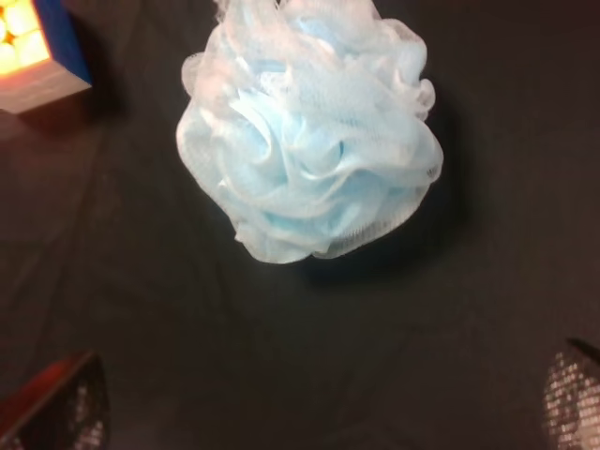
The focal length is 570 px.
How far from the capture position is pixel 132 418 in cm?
38.0

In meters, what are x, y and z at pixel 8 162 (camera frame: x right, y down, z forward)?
(-0.198, -0.042, 0.389)

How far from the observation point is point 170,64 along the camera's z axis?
389 millimetres

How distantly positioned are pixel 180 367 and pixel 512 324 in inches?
8.65

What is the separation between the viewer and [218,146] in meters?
0.277

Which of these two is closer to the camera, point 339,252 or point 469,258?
point 339,252

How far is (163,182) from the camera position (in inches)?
15.19

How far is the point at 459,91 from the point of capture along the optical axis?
0.384 metres

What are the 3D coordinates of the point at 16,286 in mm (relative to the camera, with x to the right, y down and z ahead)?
(-191, 41, 385)

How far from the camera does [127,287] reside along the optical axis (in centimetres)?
38.3

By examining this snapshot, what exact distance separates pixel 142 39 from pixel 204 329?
7.88 inches

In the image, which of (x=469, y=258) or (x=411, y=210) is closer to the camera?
(x=411, y=210)

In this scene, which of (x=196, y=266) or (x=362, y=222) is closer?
(x=362, y=222)

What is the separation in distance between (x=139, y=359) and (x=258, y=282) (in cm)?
9.4

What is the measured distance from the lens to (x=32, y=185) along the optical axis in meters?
0.388

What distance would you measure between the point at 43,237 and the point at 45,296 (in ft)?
0.130

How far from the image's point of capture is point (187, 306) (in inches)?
15.03

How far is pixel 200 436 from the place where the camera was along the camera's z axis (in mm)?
378

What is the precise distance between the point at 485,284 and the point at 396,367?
80 mm

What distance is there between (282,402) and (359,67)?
0.224 metres

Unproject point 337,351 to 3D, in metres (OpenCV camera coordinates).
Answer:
(0.024, 0.083, 0.378)
